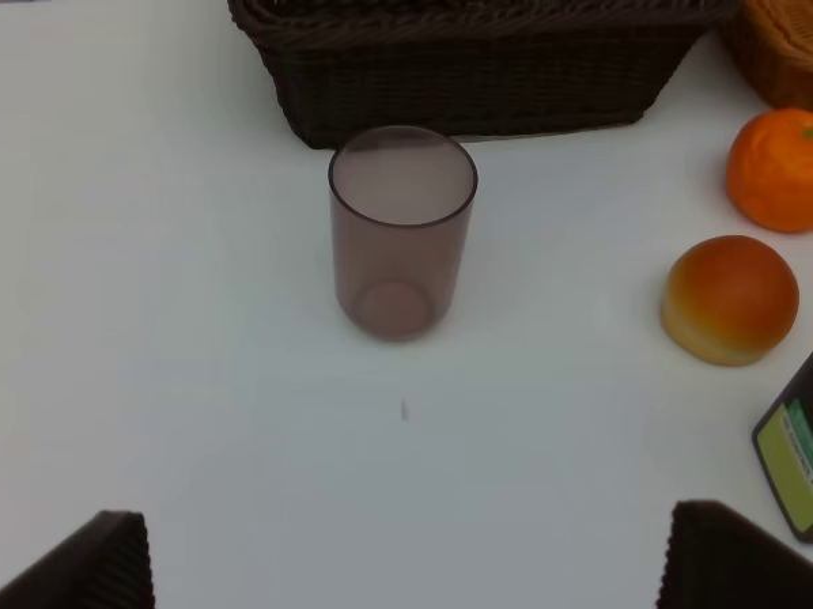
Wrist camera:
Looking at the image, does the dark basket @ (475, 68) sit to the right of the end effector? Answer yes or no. yes
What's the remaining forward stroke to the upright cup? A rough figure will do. about 239 millimeters
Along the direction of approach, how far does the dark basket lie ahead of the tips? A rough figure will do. about 397 millimeters
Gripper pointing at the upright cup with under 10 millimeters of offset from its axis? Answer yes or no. no
